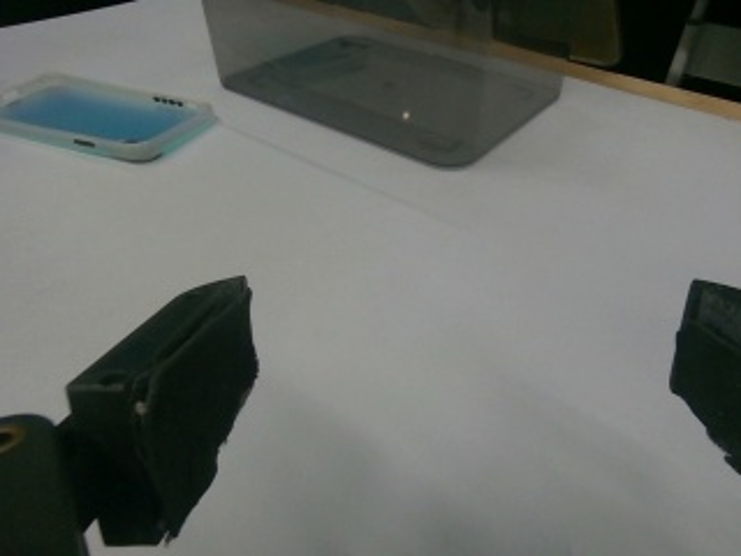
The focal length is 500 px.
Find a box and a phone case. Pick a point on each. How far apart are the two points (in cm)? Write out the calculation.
Box: pixel (383, 68), depth: about 28.2 cm
Phone case: pixel (72, 112), depth: about 34.2 cm
Gap across the image: about 21.6 cm
Depth gap = 34.2 - 28.2 = 6.0 cm
Straight-line distance = sqrt(gap across the image^2 + depth gap^2) = sqrt(21.6^2 + 6.0^2) = 22.4 cm
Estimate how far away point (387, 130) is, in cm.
30.6
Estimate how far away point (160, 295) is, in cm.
21.5
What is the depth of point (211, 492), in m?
0.153
